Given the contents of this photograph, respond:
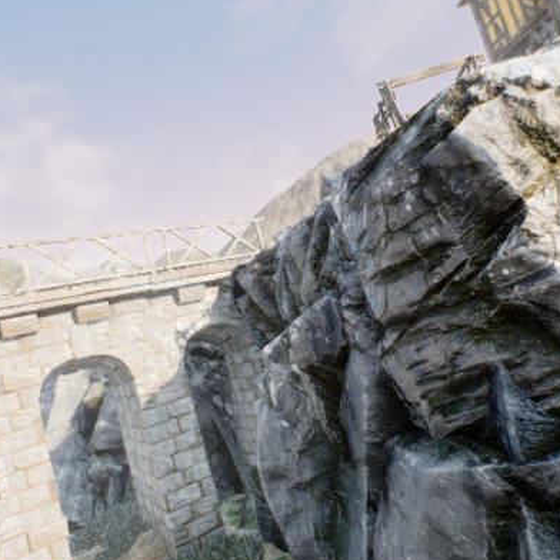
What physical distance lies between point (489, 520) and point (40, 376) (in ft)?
28.5

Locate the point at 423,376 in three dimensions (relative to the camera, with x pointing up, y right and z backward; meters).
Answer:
(-1.28, 1.92, -5.92)

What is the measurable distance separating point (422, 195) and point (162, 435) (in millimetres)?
7898

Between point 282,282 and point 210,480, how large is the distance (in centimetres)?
493

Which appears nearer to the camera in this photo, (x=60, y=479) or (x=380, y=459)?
(x=380, y=459)

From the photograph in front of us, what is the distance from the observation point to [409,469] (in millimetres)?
5882

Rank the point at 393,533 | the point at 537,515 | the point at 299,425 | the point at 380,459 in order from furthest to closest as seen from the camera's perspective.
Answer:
the point at 299,425, the point at 380,459, the point at 393,533, the point at 537,515

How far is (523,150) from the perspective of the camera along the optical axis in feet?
16.5

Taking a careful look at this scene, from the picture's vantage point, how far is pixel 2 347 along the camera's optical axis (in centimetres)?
964

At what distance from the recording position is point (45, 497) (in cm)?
929

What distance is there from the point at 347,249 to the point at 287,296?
2.49 meters

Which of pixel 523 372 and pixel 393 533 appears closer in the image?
pixel 523 372

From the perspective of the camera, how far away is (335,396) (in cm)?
784

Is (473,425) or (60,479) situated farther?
(60,479)

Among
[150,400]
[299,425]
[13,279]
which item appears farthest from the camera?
[13,279]

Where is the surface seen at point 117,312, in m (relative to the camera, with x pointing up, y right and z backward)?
(-0.74, -3.65, -10.75)

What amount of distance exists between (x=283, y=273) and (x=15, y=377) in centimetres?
574

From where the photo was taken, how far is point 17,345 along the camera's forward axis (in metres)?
9.76

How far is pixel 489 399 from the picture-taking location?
5409mm

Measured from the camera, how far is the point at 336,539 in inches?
299

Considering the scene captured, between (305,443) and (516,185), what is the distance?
5.50 metres

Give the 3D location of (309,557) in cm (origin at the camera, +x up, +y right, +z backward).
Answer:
(-490, 55, -801)

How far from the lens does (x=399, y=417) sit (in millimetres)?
6620
